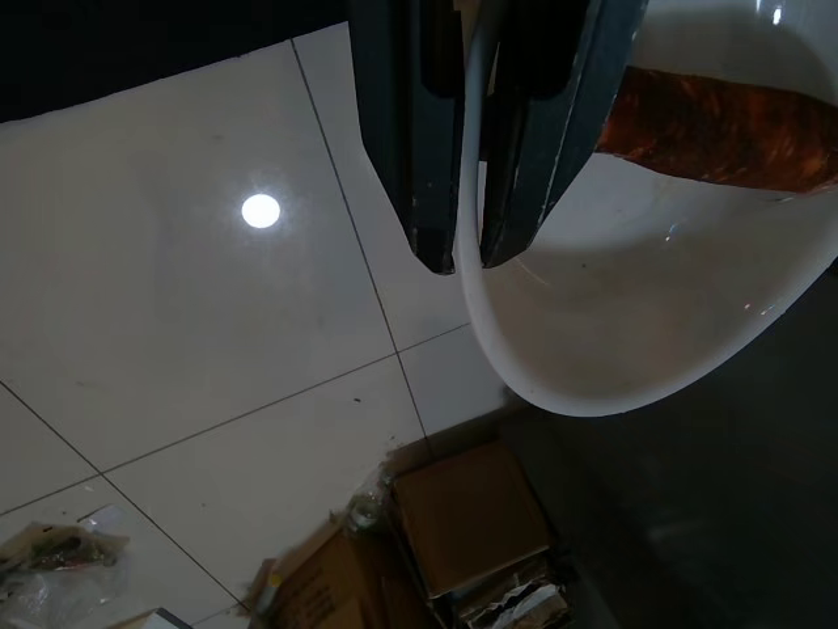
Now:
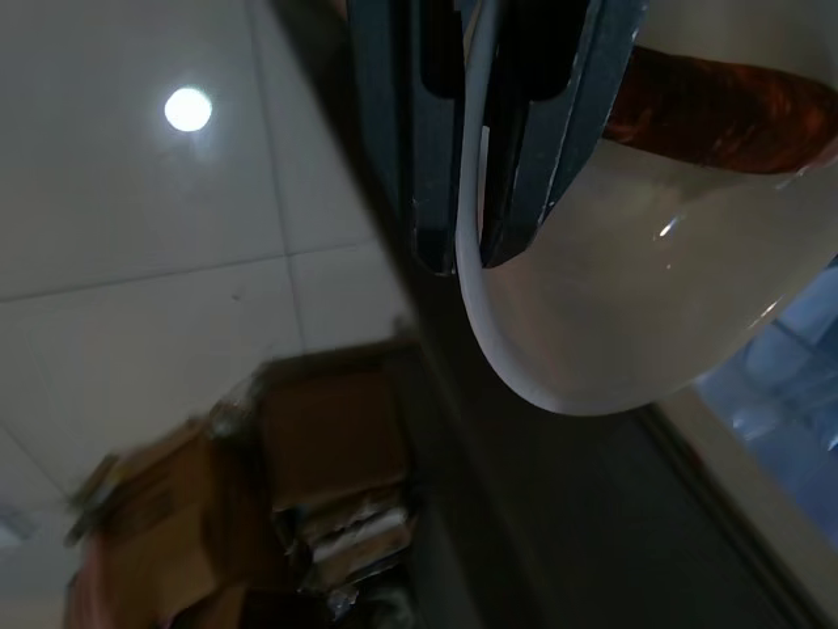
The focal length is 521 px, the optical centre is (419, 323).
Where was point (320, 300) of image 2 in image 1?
[432, 386]
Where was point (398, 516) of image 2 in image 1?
[551, 586]
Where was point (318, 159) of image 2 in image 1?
[411, 264]
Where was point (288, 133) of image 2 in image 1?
[381, 249]
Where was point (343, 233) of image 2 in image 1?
[444, 323]
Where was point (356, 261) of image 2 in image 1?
[460, 344]
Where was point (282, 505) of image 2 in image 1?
[436, 592]
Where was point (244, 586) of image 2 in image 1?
out of view
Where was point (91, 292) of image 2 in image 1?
[232, 424]
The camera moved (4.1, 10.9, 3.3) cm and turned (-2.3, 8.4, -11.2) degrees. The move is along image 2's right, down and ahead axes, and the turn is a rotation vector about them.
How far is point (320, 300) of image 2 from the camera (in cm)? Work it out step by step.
In image 1: (432, 386)
Lens distortion: small
Corrected for the turn = (432, 386) rotated by (2.3, -8.4, 11.2) degrees = (345, 359)
Disparity in y = 359 - 300 = 59 px
Pixels from centre = 359 - 323 = 36 px
Depth = (focal length * move down - pixels from centre * move ahead) / disparity = (521 * 10.9 - 36 * 3.3) / 59 = (5678.9 - 118.8) / 59 = 5560.1 / 59 = 94.2 cm
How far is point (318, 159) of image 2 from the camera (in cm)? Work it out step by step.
In image 1: (411, 264)
Lens distortion: small
Corrected for the turn = (411, 264) rotated by (2.3, -8.4, 11.2) degrees = (348, 234)
Disparity in y = 234 - 159 = 75 px
Pixels from centre = 234 - 323 = -89 px
Depth = (focal length * move down - pixels from centre * move ahead) / disparity = (521 * 10.9 - (-89) * 3.3) / 75 = (5678.9 - (-293.7)) / 75 = 5972.6 / 75 = 79.6 cm
